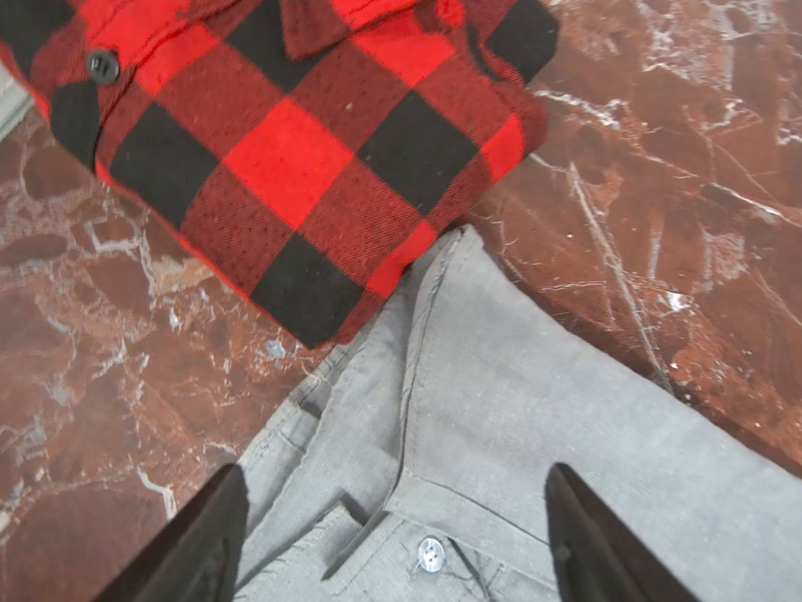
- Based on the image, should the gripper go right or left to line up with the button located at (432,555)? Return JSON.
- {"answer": "right"}
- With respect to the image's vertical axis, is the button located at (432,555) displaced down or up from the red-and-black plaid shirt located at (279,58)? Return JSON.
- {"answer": "down"}
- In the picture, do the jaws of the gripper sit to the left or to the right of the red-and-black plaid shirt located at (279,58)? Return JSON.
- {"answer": "right"}
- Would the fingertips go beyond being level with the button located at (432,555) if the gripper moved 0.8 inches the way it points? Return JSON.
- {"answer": false}
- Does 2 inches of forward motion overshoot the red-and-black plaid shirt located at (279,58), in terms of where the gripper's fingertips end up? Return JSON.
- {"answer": false}
